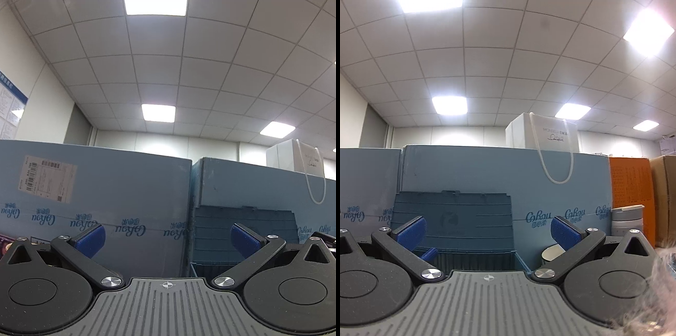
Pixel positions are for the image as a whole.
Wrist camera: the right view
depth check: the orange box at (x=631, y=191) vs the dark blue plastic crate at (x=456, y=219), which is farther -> The orange box.
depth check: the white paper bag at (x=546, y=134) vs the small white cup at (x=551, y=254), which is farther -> The white paper bag.
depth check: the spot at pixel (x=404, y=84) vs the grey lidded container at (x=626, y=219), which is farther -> The spot at pixel (x=404, y=84).
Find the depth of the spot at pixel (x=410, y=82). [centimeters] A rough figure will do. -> About 248 centimeters.
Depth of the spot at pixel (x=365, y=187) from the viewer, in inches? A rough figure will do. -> About 12 inches.
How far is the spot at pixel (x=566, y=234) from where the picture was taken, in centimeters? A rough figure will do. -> About 11 centimeters.
